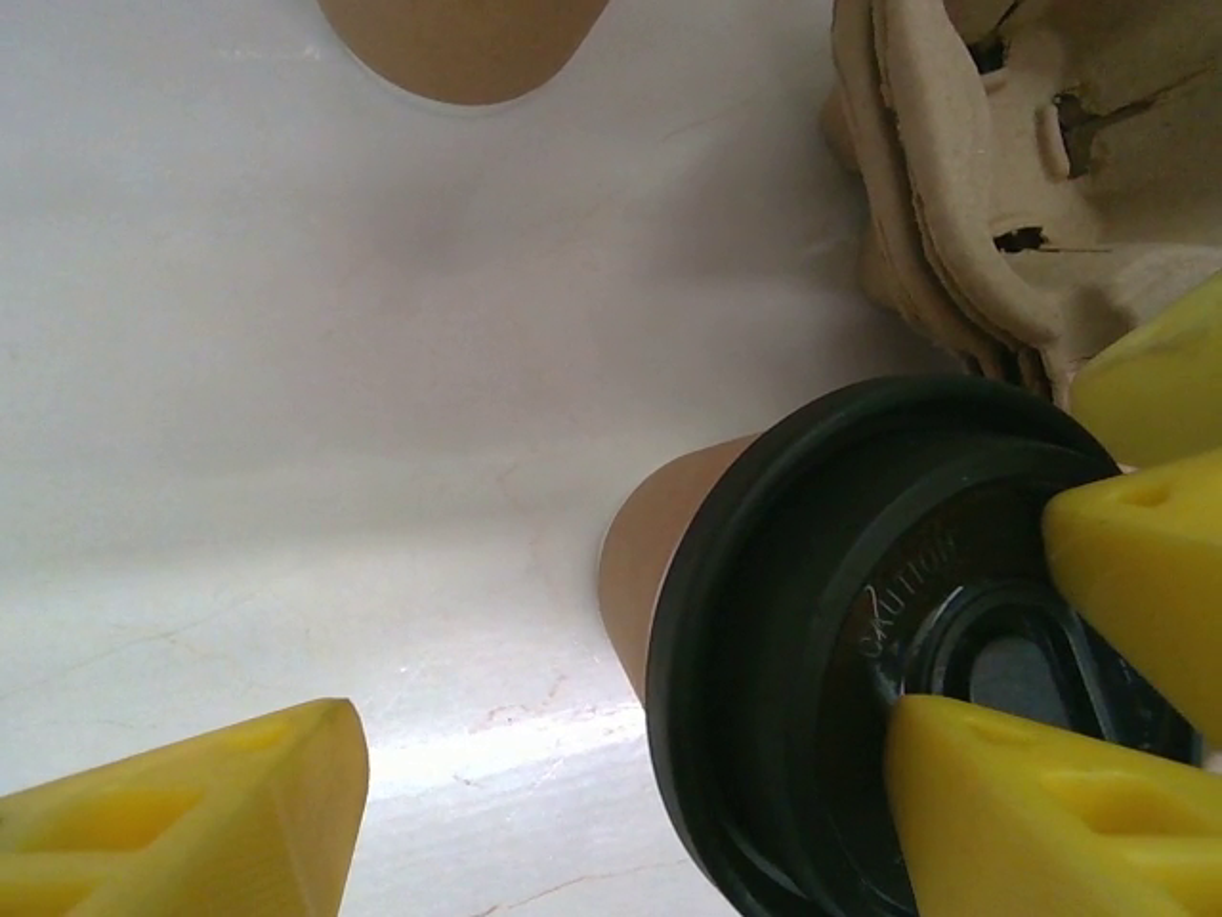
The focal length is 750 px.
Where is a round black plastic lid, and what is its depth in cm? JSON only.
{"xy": [860, 564], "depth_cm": 9.0}
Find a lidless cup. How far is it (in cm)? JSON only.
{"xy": [461, 52], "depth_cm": 14.7}
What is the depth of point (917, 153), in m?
0.142
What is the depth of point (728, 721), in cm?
9.4
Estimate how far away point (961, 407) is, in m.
0.108
